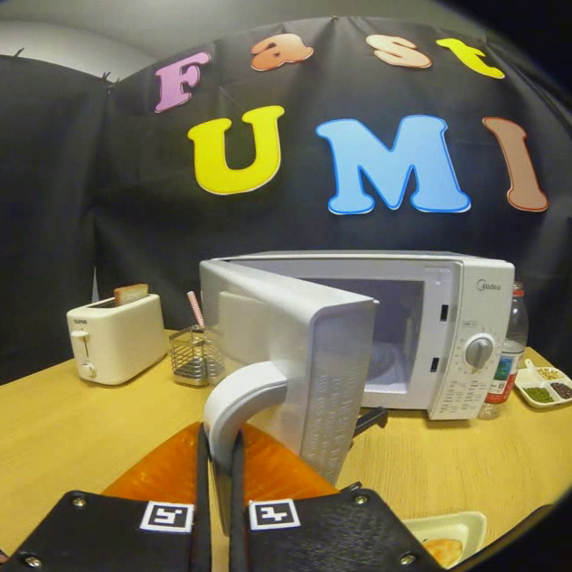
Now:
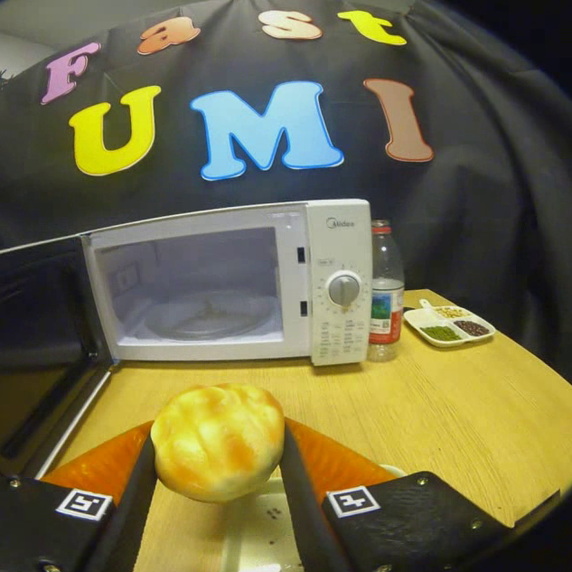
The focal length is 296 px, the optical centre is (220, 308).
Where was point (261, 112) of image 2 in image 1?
[389, 146]
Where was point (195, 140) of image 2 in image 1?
[322, 169]
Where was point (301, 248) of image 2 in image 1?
[445, 305]
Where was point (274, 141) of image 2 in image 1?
[403, 179]
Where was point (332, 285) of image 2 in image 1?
[470, 346]
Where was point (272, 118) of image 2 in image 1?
[400, 154]
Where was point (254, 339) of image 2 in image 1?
[379, 388]
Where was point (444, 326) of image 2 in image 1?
[541, 388]
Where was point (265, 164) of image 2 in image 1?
[394, 204]
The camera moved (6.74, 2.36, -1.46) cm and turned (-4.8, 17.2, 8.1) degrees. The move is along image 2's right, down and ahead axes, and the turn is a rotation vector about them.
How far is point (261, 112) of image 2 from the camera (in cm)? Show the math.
Same point in image 1: (389, 146)
Lens distortion: too large to triangulate
Depth by eye ≈ 56.1 cm
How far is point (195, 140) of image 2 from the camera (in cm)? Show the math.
Same point in image 1: (322, 169)
Lens distortion: too large to triangulate
Depth by eye ≈ 62.2 cm
